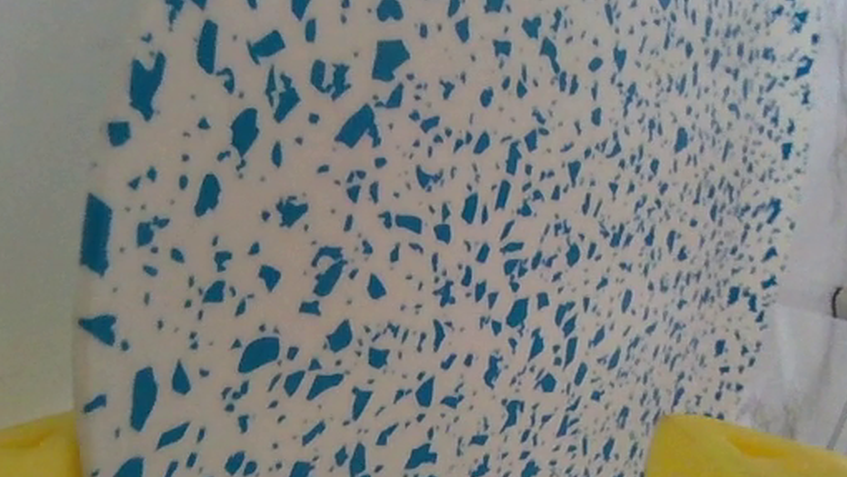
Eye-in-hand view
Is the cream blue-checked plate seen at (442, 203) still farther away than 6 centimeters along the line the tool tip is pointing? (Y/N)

N

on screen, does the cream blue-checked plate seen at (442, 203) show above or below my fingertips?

In the shot, the cream blue-checked plate seen at (442, 203) is above the fingertips.

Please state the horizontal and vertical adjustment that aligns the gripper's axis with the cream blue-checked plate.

For the TCP to aim directly at the cream blue-checked plate, the required in-plane correction is 0.9 centimeters right and 2.1 centimeters up.

